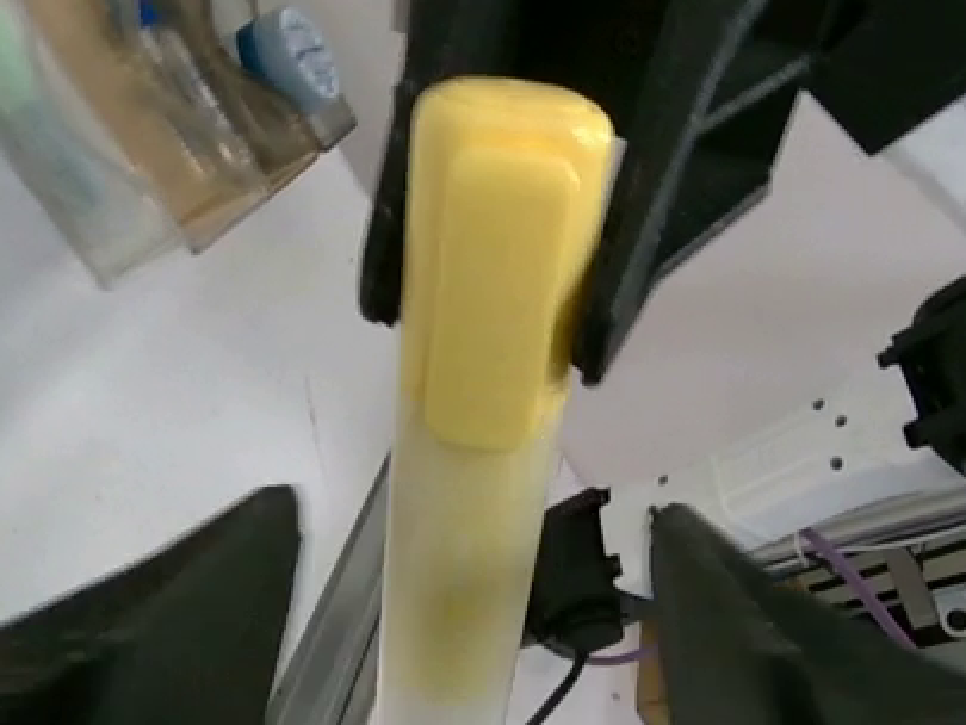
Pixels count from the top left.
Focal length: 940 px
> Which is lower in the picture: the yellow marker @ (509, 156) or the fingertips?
The fingertips.
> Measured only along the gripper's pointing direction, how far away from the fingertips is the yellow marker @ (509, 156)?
Approx. 1.1 centimetres.
